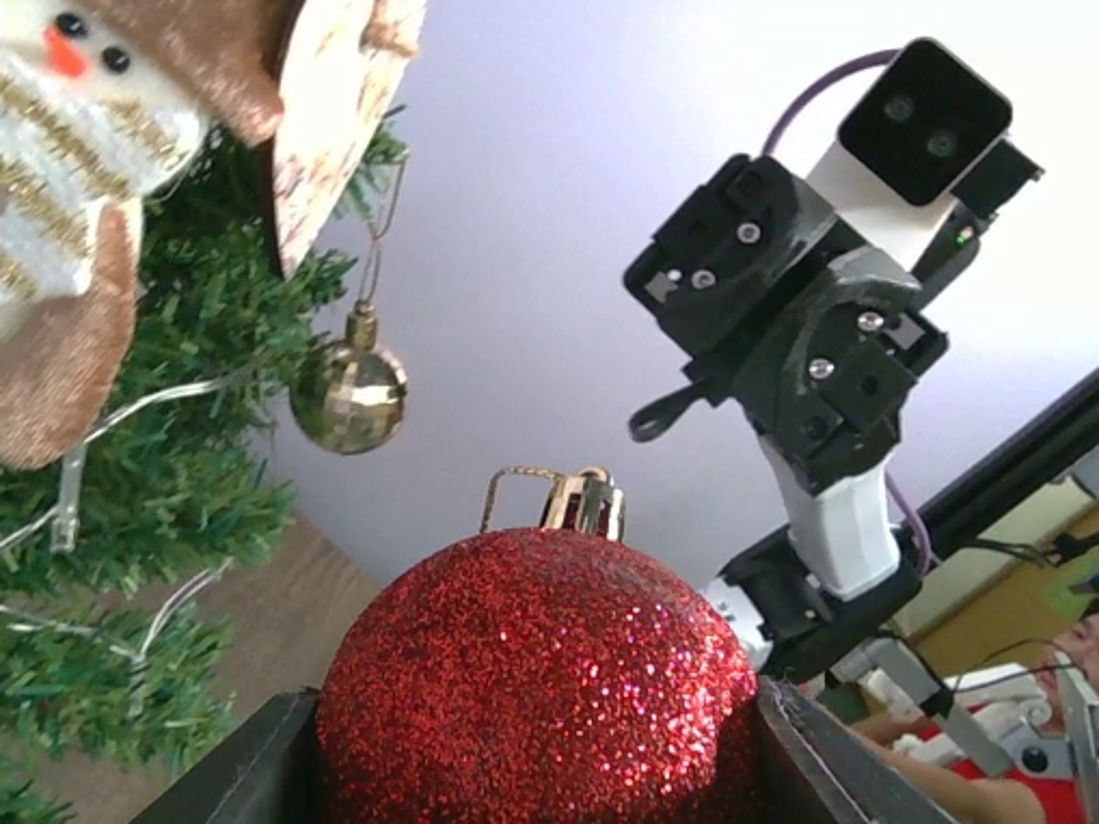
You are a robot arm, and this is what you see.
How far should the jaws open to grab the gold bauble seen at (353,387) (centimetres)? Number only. 3.5
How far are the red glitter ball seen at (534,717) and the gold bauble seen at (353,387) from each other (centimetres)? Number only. 20.4
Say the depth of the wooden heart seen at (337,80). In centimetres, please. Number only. 18.1
